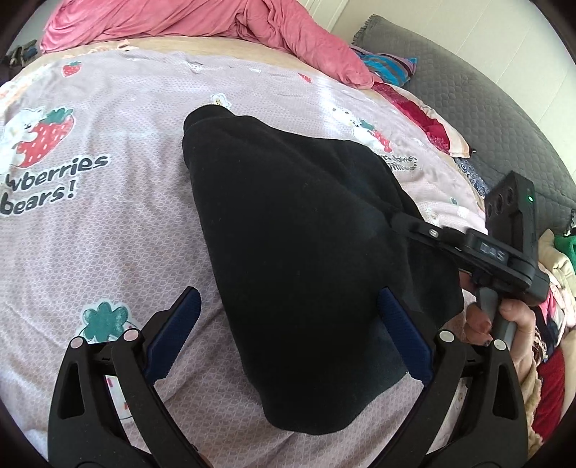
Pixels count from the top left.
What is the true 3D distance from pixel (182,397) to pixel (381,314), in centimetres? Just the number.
12.4
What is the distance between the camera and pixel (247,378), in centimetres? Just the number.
11.1
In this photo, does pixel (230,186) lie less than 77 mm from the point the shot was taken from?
no
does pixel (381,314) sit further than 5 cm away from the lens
yes
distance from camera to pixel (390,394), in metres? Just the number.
0.126
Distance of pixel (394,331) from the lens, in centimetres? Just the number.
9.1
